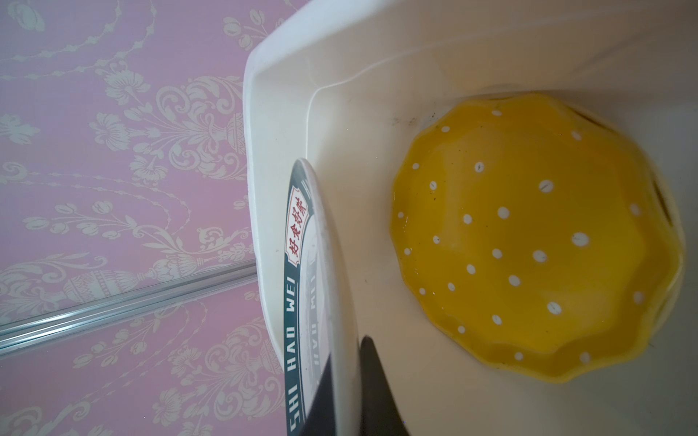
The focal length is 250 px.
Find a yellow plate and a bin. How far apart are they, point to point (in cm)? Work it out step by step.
Yellow plate: at (529, 233), depth ≈ 17.4 cm
Bin: at (253, 151), depth ≈ 20.0 cm
Difference across the image ≈ 21.5 cm
Depth difference = 20.0 - 17.4 = 2.6 cm
Straight-line distance = √(difference across the image² + depth difference²) = √(21.5² + 2.6²) = 21.7 cm
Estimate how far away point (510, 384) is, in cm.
19.1
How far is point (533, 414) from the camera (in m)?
0.173
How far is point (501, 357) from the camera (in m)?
0.195
